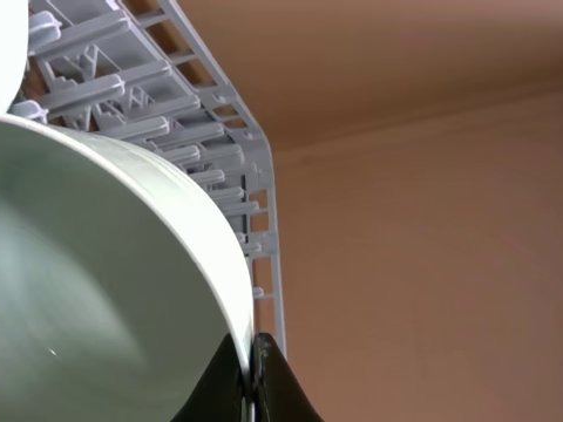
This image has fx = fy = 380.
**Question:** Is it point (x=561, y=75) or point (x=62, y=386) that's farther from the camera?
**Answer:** Point (x=561, y=75).

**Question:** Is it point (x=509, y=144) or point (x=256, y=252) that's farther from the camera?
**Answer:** Point (x=509, y=144).

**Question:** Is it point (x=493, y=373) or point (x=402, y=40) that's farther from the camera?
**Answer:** Point (x=493, y=373).

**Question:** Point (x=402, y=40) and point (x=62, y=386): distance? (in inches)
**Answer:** 18.8 inches.

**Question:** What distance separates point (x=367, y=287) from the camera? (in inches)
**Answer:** 25.0 inches.

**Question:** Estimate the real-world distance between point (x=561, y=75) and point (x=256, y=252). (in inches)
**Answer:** 20.1 inches.

